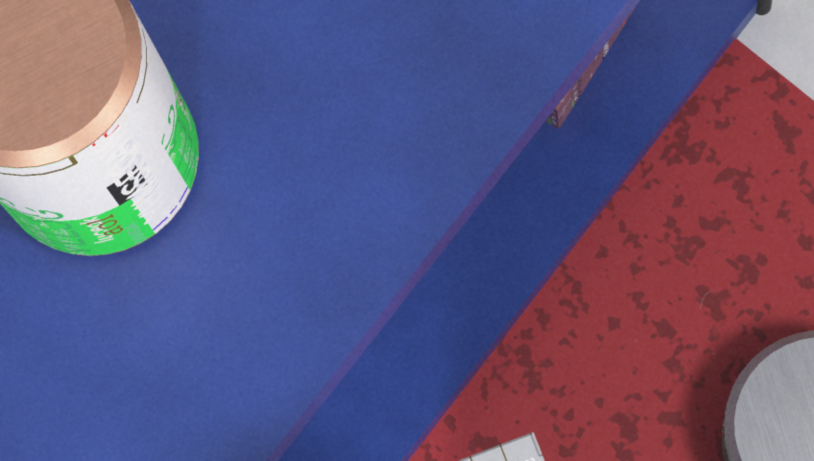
Q1. What depth would a depth sensor at the camera report for the spot at pixel (573, 102) (millimetres)? No need to be exact. Answer in JSON.
A1. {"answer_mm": 1022}

Q2. Taking 500 mm as the threshold, is the spot at pixel (675, 25) beyond it from the camera? Answer in JSON.
A2. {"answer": true}

Q3. What depth does the camera see the spot at pixel (462, 317) at (millimetres)? No need to be exact. Answer in JSON.
A3. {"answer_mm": 1005}

Q4. How far would I have to move to get from the spot at pixel (760, 3) to the spot at pixel (675, 25) in a straight line (millimetres)? No need to be exact. Answer in JSON.
A4. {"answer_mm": 40}

Q5. Depth estimate for the spot at pixel (574, 229), please. (Unit: millimetres) No need to be exact. Answer in JSON.
A5. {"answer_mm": 1012}

Q6. Between the spot at pixel (574, 229) and the spot at pixel (556, 234), how far is it (millimetres)? No need to be exact. Answer in JSON.
A6. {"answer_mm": 8}

